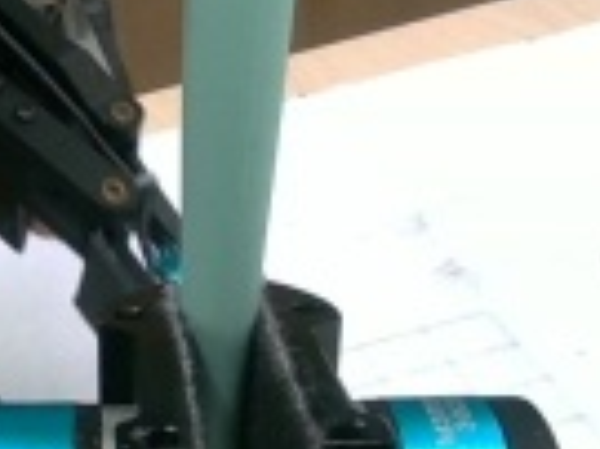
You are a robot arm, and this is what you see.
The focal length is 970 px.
Between point (393, 228) and the fork located at (246, 64), which is further from where the shot was taken? point (393, 228)
Calculate the distance from the fork located at (246, 64) to point (393, 228). In metres, please. Digits only. 0.330
Looking at this photo, what's the depth of point (406, 446) (metres)? Digits only. 0.086
Is point (491, 100) nearer than 0.8 meters to the camera or not? True or false? True.
Please tell me the depth of point (491, 366) as seen from the camera. In metres, please. Digits only. 0.337
Between point (517, 46) and point (380, 2), which is further from where the shot was taken? point (380, 2)
